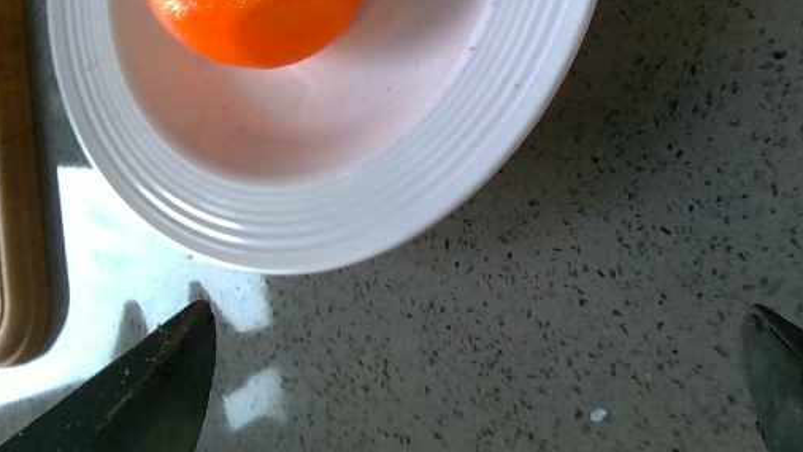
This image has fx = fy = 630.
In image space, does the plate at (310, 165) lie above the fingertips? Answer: Yes.
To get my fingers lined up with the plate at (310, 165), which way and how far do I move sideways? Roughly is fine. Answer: Roughly 5 cm left.
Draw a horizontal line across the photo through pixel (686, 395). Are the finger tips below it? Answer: No.
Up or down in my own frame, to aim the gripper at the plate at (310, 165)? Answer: The gripper should go down.
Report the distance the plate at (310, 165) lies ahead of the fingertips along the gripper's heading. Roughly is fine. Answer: About 11 cm, forward only.
